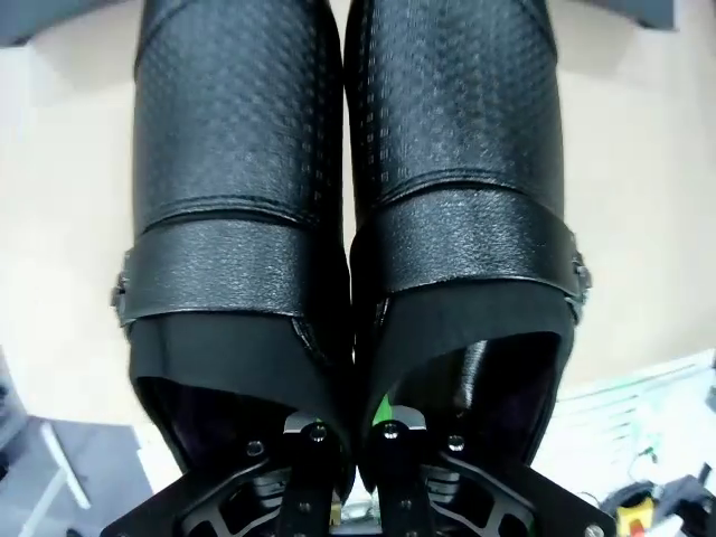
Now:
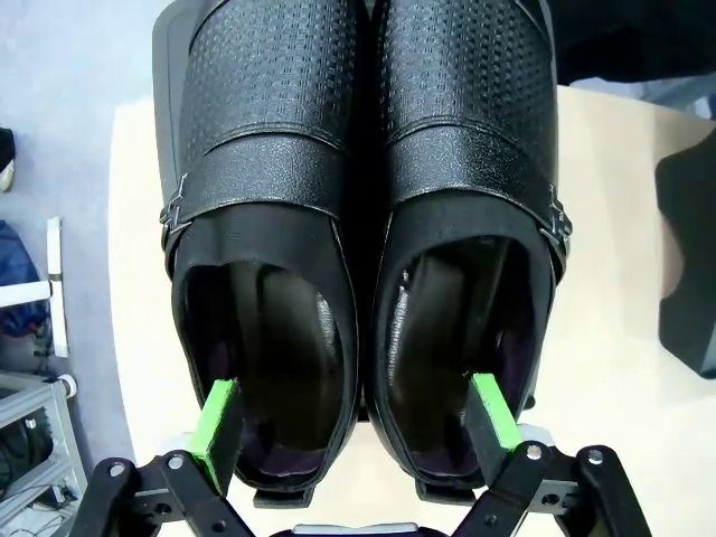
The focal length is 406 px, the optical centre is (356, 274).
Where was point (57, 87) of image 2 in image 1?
out of view
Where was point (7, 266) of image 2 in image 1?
out of view
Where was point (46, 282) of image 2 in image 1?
out of view
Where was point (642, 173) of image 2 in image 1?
out of view
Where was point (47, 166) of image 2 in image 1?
out of view
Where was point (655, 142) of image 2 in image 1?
out of view
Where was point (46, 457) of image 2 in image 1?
out of view
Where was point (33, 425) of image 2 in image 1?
out of view
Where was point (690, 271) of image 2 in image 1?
out of view
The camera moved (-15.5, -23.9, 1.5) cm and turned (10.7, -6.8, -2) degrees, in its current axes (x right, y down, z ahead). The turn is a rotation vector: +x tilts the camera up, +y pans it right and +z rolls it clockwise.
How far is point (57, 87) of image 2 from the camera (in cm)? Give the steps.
Match in image 1: out of view, so can't triangulate
Depth: about 120.8 cm
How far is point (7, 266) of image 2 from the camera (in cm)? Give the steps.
Match in image 1: out of view, so can't triangulate
Depth: about 114.2 cm
